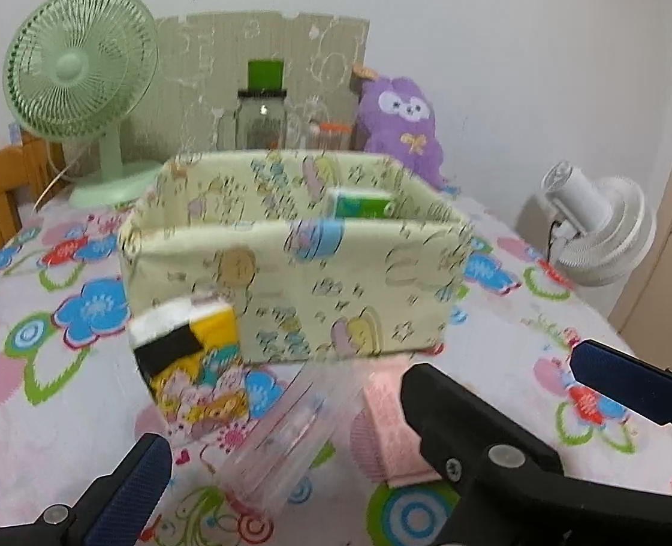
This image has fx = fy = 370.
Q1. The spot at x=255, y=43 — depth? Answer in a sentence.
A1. The camera is 54.0 centimeters from the spot at x=255, y=43.

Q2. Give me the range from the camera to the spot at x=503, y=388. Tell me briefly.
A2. Roughly 22.8 centimeters from the viewpoint.

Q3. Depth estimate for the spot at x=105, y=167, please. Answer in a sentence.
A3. I'd say 47.0 centimeters.

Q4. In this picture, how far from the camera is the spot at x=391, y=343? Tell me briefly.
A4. Maybe 23.5 centimeters.

